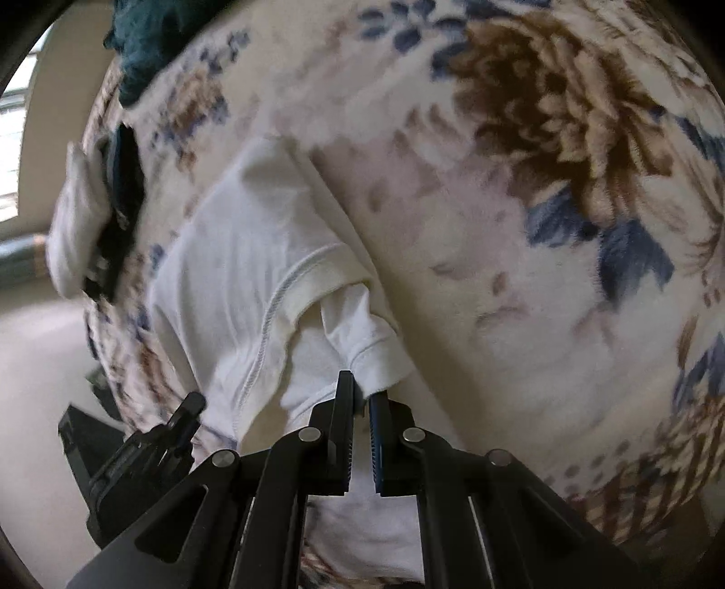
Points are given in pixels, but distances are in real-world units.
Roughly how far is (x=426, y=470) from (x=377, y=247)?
130 millimetres

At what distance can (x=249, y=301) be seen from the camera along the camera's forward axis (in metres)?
0.168

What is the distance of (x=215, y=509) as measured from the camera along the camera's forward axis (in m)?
0.045

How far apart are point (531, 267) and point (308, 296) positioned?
0.118 m

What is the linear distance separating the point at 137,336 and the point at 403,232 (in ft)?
1.685

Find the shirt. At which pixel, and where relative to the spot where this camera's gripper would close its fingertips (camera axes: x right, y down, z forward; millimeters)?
(244, 272), offset (-74, -57, 35)

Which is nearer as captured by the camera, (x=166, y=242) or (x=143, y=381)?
(x=166, y=242)

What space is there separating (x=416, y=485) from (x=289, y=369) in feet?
0.373

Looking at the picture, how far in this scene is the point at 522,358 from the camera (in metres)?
0.138

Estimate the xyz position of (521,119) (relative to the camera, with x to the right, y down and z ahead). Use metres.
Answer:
(0.088, -0.101, 0.109)

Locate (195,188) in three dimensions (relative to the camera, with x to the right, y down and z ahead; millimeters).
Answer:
(-176, -124, 240)

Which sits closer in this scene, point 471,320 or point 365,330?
point 365,330

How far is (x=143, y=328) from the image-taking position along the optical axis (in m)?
0.368

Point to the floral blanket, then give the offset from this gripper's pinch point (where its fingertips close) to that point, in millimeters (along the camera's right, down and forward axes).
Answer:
(521,281), offset (85, -49, 2)

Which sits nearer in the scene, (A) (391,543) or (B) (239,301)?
(B) (239,301)

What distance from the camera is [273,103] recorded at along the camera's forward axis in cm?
17.9

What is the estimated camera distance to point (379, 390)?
0.104 metres

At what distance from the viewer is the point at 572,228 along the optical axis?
0.112 metres

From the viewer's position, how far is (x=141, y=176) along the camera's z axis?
1.025 feet
